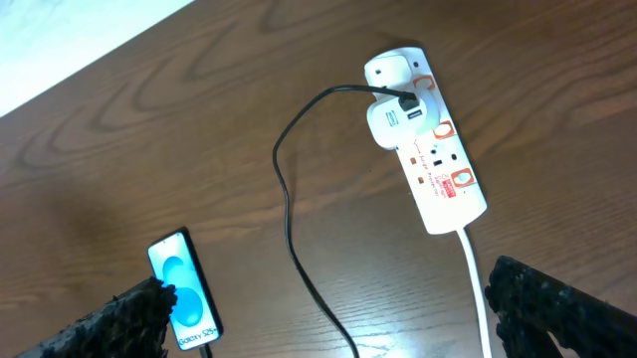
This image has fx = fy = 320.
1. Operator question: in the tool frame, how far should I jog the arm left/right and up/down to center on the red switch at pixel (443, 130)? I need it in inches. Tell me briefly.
Shift 5.3 in right and 1.0 in down.
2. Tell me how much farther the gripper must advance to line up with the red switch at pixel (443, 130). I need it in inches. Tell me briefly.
10.2 in forward.
